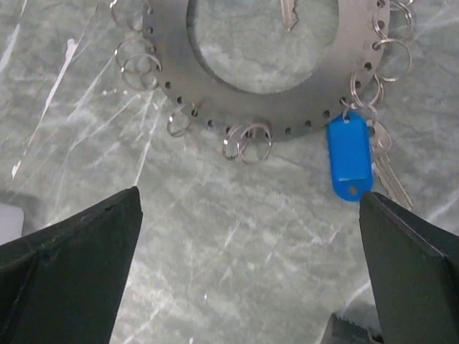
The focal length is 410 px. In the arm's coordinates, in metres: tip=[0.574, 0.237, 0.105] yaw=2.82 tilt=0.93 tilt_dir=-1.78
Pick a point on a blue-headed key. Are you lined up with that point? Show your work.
Blue-headed key: at (347, 130)
Spot straight below the gripper: (280, 187)
Error right in the image ≈ 0.038 m
Error up in the image ≈ 0.032 m
Image right, in the arm's axes = (cos(yaw), sin(yaw)) = (cos(2.82), sin(2.82)) = (-0.949, 0.316)
Image up, in the arm's axes = (-sin(yaw), cos(yaw)) = (-0.316, -0.949)
Move = error right * image right + error up * image up = 0.038 * (-0.949, 0.316) + 0.032 * (-0.316, -0.949) = (-0.046, -0.018) m
Target = tip + move = (0.574, 0.237) + (-0.046, -0.018) = (0.528, 0.219) m
Distance to move = sqrt((-0.046)^2 + (-0.018)^2) = 0.049 m
Lined up (within 0.02 m)? 0.049 >= 0.02, so no
